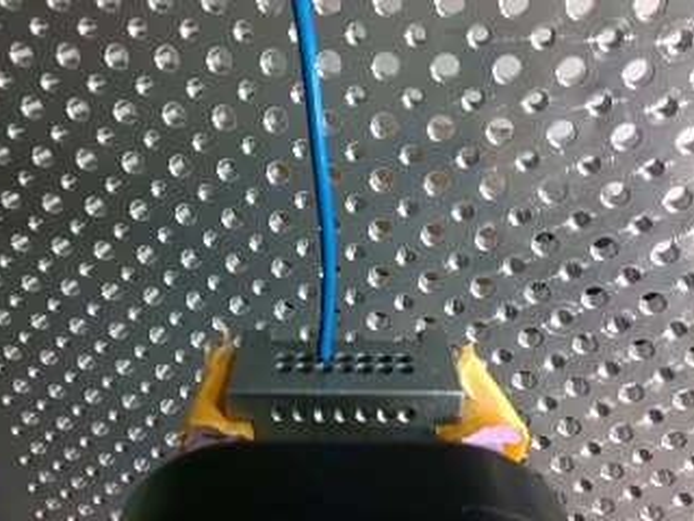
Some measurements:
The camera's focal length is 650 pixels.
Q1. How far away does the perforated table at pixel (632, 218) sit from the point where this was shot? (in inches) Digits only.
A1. 9.1

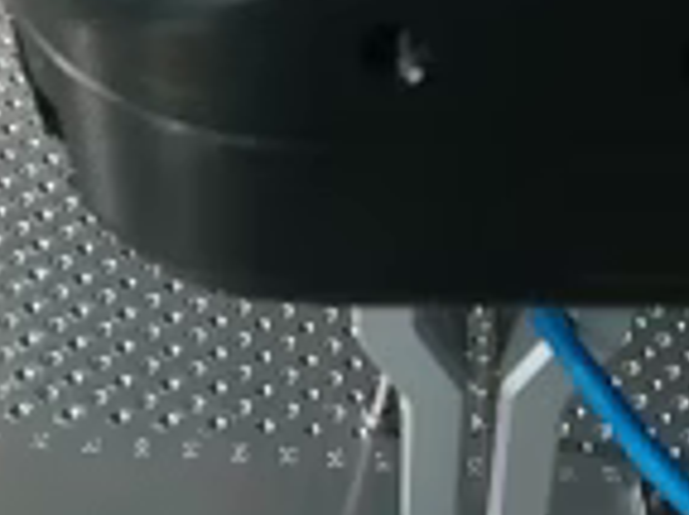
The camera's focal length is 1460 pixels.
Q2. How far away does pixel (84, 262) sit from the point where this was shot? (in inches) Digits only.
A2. 26.1

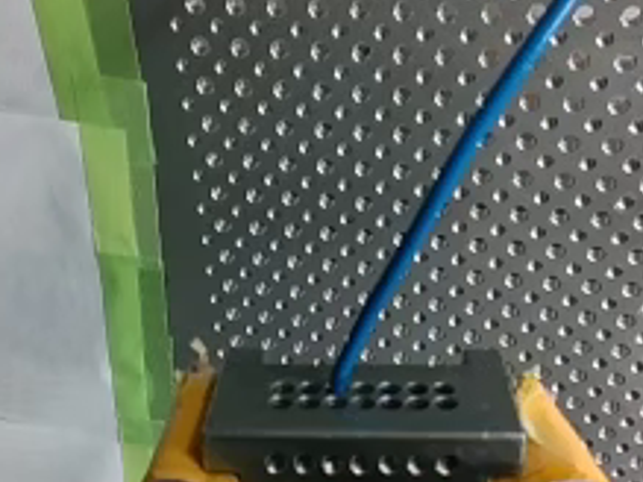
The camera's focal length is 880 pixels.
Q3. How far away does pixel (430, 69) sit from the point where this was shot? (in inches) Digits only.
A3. 16.5

